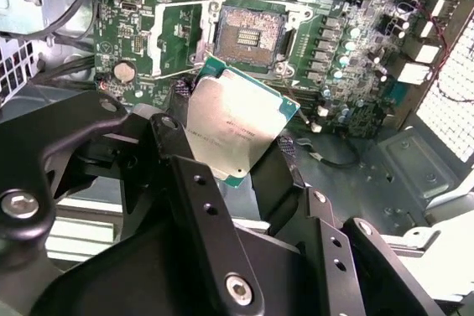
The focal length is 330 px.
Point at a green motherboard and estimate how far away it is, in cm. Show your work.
Pixel: (318, 21)
Opposite edges: (96, 41), (431, 41)
Size in the image = 431 - 96 = 335 px
Actual size ≈ 30.1 cm
Depth = focal length * actual size / size in the image = 330 * 30.1 / 335 = 29.7 cm
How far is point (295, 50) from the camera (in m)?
0.31
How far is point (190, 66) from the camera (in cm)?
32.5
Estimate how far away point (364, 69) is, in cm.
32.2
